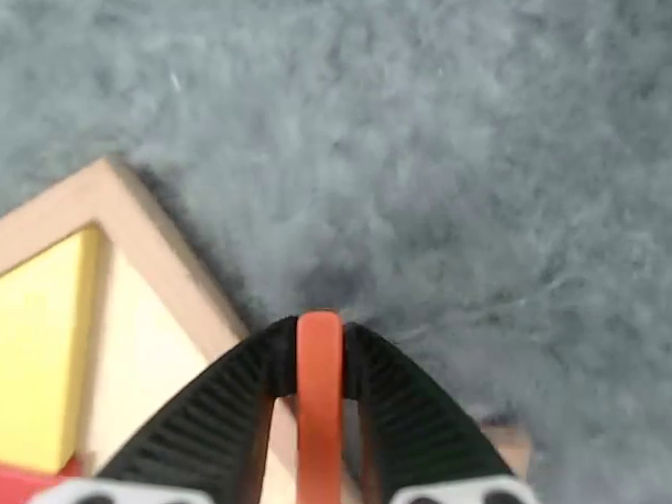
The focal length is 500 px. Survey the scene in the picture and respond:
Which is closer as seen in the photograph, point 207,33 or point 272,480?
point 207,33

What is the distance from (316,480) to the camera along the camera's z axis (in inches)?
4.27

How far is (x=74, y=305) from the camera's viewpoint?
12.2 centimetres

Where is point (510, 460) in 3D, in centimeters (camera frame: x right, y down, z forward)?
(4.7, 5.6, 13.5)

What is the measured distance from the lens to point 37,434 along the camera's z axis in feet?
0.44

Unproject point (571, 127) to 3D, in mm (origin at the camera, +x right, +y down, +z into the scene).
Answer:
(52, -27, 110)

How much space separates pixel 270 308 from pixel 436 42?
0.07m

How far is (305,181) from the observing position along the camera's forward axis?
11.7 cm

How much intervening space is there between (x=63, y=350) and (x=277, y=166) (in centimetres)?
7.2

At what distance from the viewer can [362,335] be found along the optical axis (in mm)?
121

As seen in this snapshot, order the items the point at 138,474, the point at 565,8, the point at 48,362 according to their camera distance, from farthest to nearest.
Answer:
1. the point at 48,362
2. the point at 565,8
3. the point at 138,474

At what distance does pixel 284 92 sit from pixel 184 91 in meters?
0.02

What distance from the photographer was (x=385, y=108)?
4.35 inches

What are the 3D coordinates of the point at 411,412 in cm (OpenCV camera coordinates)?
(1.4, 3.0, 9.5)

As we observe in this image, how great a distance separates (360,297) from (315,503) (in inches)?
1.88

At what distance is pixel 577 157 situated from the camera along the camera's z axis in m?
0.11

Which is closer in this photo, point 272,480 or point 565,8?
point 565,8

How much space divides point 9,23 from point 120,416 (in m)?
0.10

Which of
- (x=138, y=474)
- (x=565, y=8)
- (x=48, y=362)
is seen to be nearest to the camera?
(x=138, y=474)

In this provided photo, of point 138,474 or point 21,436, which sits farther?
point 21,436

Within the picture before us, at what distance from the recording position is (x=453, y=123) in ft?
0.36

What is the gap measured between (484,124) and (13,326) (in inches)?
4.82

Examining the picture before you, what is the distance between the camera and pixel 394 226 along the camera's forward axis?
120mm
